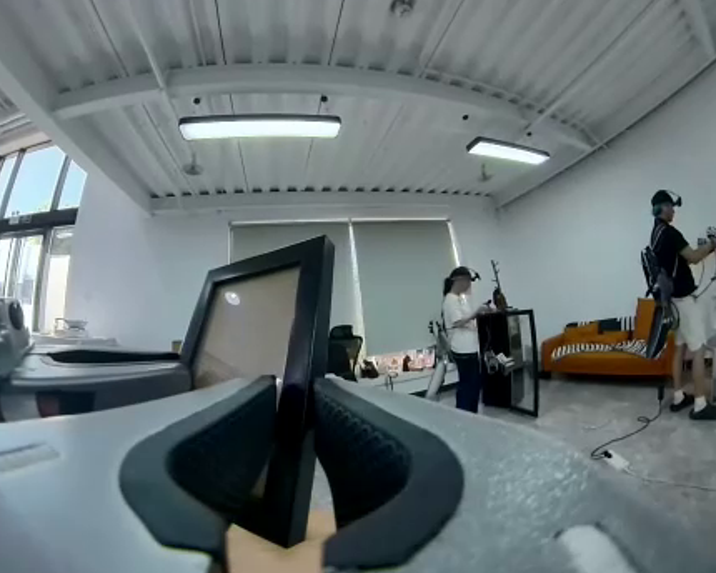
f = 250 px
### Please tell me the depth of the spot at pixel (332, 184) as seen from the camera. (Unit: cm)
295.5 cm.

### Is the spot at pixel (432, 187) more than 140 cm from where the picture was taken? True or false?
True.

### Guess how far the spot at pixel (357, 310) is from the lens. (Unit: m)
3.310 m.

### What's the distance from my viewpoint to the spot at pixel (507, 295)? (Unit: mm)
3945 mm.

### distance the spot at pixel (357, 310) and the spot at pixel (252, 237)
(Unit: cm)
166.2 cm.

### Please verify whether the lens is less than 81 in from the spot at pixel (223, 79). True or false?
True.

